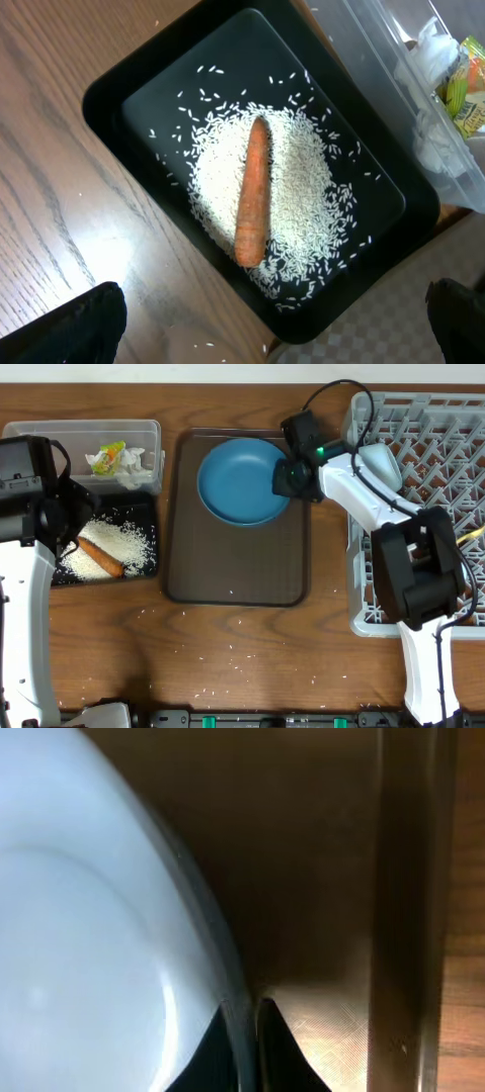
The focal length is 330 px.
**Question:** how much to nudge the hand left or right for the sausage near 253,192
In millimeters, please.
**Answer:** left: 18 mm

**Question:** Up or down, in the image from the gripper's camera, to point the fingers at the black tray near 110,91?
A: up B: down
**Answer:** A

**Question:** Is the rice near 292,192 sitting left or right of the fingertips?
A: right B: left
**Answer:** A

